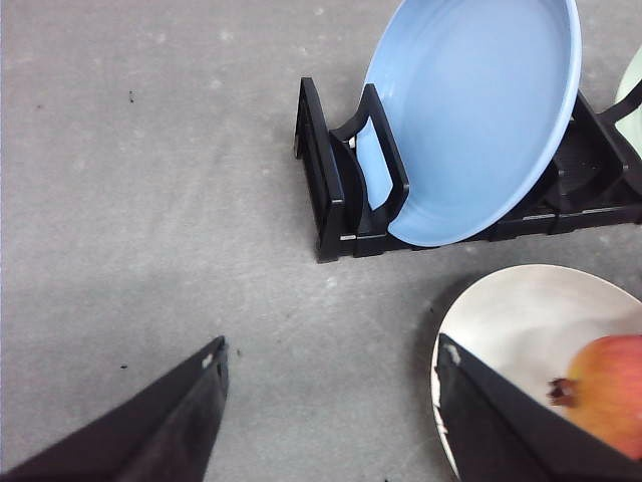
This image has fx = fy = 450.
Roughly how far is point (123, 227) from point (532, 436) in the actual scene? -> They're about 33.9 cm apart.
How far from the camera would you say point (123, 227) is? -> I'd say 35.3 cm.
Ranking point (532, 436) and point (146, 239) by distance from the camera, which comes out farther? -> Point (146, 239) is further away.
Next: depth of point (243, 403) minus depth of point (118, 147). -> I'd say -9.5 cm.
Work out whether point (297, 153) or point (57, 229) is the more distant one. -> I'd go with point (297, 153).
